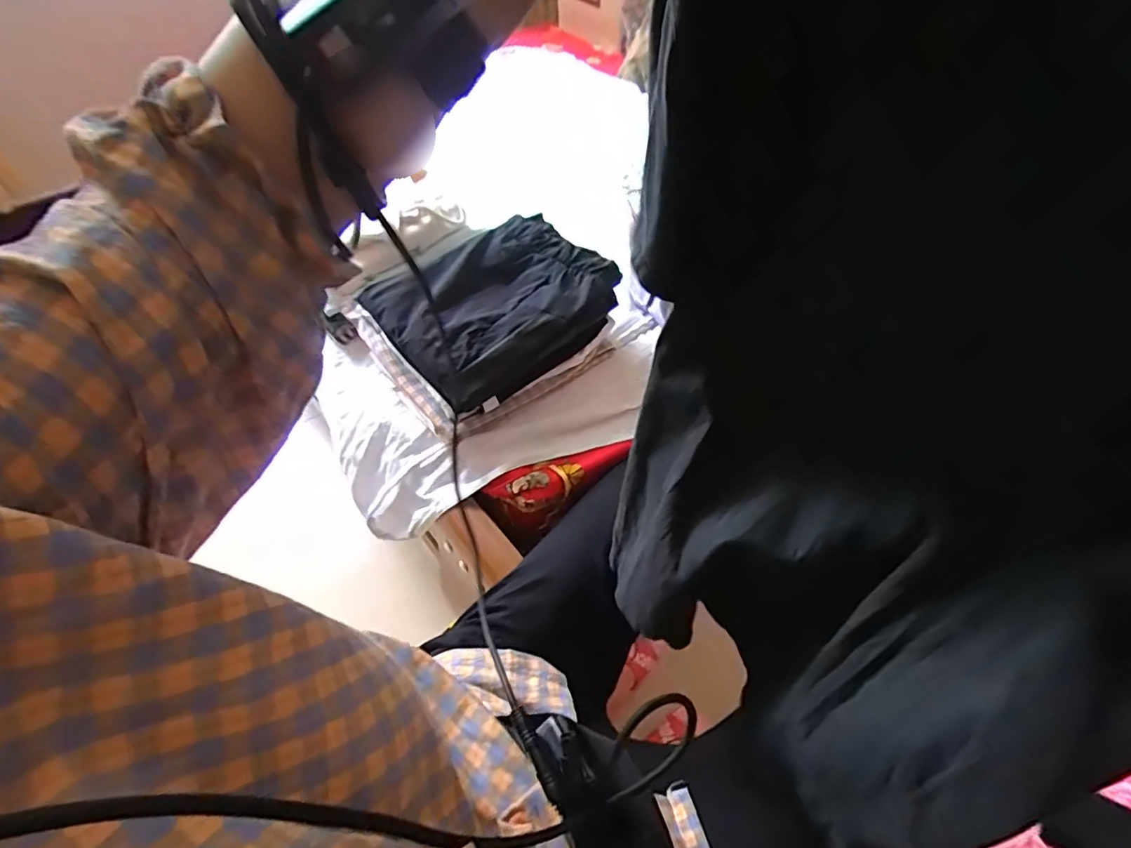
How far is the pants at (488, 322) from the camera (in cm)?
74.5
